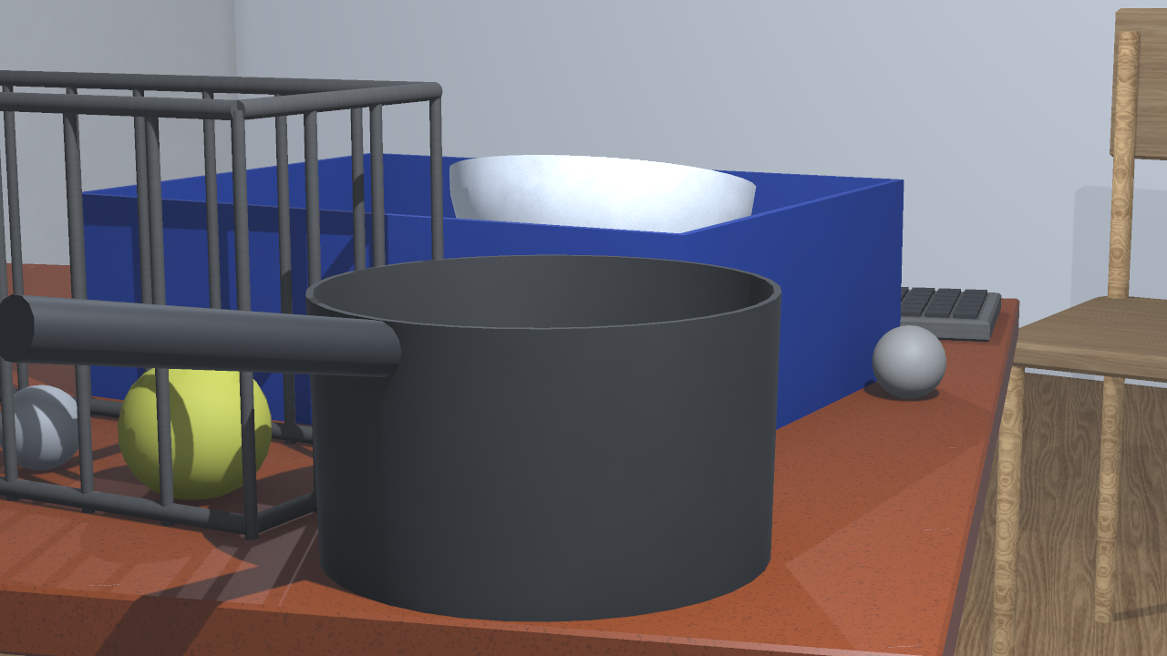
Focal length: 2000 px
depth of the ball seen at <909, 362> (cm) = 115
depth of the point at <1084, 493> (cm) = 350
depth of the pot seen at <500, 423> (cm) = 76
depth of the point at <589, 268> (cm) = 94
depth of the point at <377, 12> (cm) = 543
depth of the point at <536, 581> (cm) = 77
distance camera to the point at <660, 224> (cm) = 111
